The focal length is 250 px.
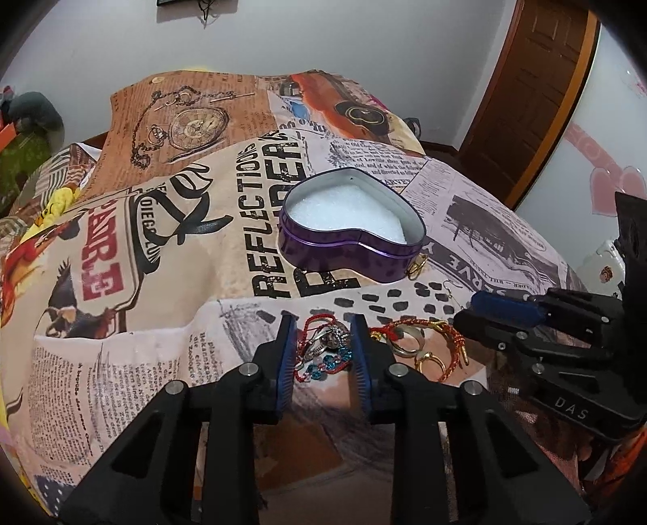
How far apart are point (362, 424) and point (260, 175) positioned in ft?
0.692

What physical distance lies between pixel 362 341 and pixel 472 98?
2.309 metres

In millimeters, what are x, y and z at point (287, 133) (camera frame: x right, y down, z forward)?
(-57, -199, 352)

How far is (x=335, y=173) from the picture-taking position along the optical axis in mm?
200

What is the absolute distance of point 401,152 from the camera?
31.2cm

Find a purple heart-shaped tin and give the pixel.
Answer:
[348, 226]

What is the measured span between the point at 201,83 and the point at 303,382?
0.632 meters

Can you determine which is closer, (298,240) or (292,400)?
(292,400)

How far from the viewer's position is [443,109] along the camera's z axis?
1543 millimetres

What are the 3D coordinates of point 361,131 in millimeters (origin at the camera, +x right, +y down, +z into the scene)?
(93, -320, 557)

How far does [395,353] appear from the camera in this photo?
0.125 metres

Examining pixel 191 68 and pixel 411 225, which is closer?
pixel 411 225

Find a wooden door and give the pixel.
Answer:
(530, 85)

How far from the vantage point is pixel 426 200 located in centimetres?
24.8

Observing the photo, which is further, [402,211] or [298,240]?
[402,211]

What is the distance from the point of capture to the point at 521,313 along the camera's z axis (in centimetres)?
12.2

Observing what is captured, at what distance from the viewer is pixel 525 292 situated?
161mm

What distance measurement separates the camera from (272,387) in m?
0.069

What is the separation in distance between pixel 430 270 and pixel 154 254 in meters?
0.221
